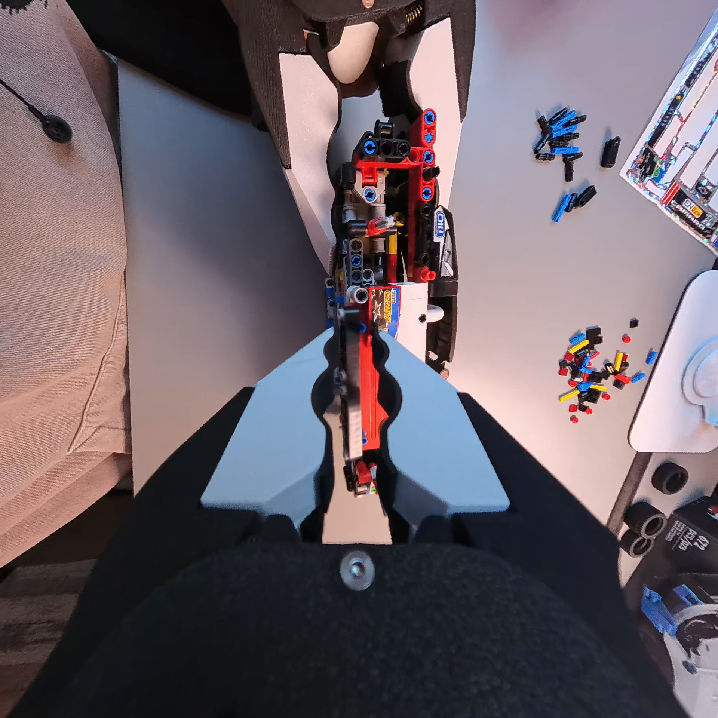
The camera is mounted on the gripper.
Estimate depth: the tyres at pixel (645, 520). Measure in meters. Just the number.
0.400
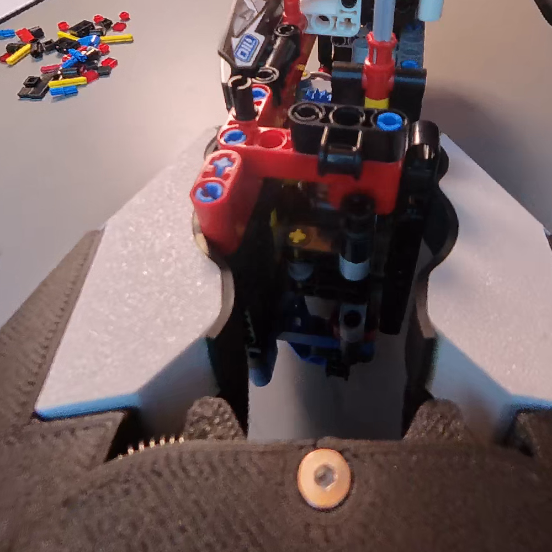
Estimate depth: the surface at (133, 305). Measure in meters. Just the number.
0.081
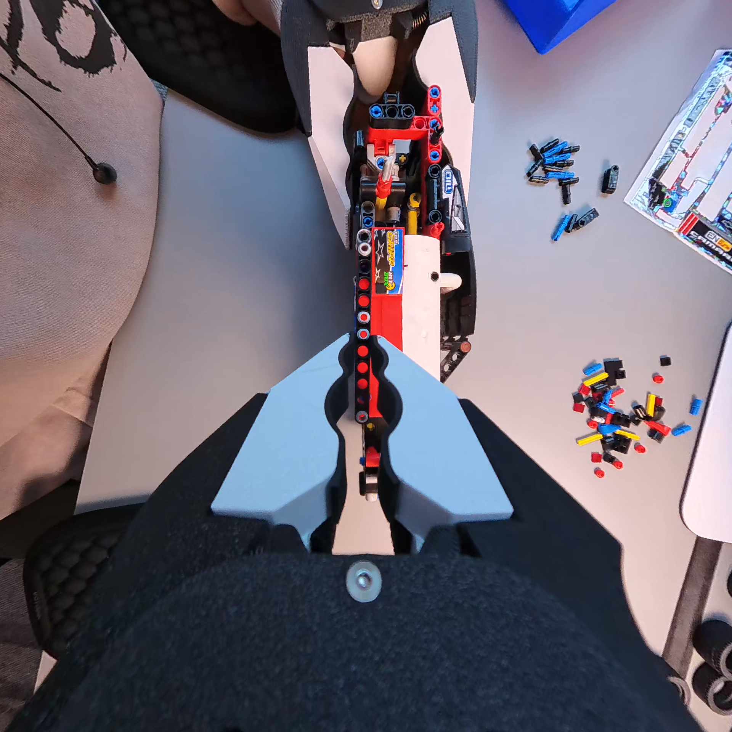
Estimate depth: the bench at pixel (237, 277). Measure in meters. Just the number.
0.271
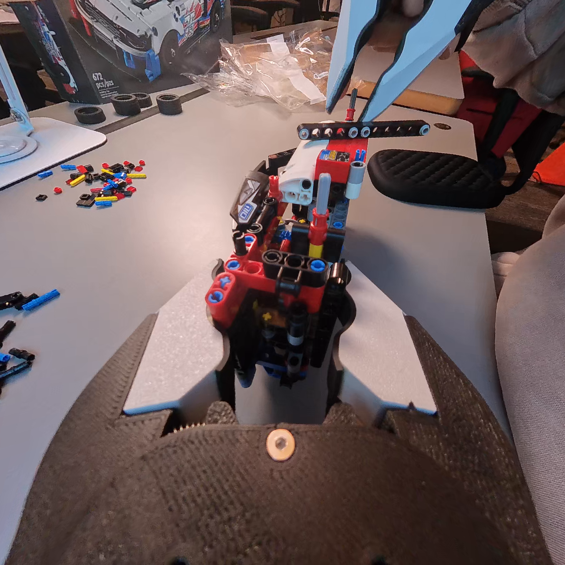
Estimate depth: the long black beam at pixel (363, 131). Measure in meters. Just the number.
0.147
